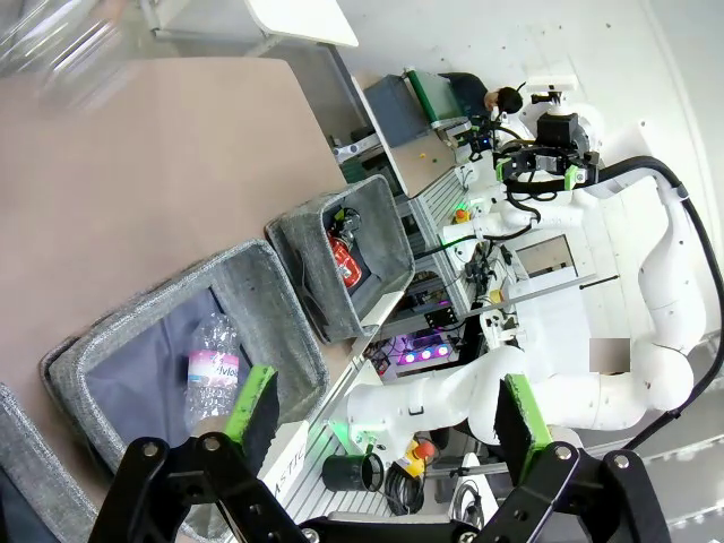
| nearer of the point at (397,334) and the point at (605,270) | the point at (397,334) |
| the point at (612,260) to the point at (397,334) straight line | 1.92m |
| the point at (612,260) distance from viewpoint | 2.76m |
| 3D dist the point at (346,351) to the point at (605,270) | 2.87m |
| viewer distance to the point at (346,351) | 0.70m |
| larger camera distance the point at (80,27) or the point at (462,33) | the point at (462,33) |
